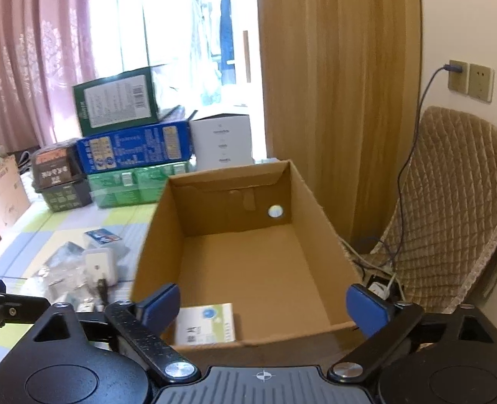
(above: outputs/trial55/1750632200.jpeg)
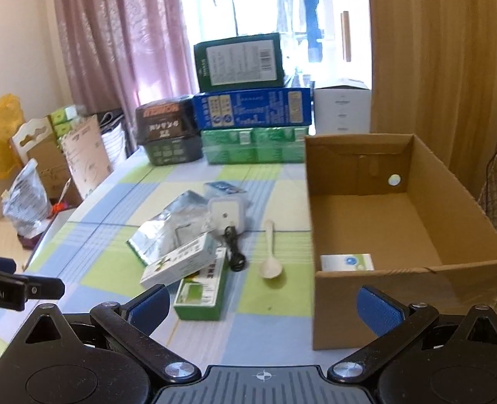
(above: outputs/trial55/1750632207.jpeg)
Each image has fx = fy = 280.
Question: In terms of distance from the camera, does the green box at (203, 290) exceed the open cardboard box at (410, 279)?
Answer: Yes.

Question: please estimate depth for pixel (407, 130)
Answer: ~74.8 cm.

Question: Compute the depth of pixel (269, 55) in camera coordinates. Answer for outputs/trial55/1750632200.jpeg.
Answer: ~67.1 cm.

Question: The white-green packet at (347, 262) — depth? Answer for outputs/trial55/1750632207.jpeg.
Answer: ~35.5 cm.

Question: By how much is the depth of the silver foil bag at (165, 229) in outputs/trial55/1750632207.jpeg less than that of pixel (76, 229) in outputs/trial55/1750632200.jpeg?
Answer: 13.4 cm.

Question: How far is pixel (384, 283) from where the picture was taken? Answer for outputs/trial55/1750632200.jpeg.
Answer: ~71.5 cm.

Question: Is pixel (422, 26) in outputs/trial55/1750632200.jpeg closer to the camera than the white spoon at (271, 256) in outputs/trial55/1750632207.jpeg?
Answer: No.

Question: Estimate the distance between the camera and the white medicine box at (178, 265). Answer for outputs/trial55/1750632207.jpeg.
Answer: ~35.8 cm.

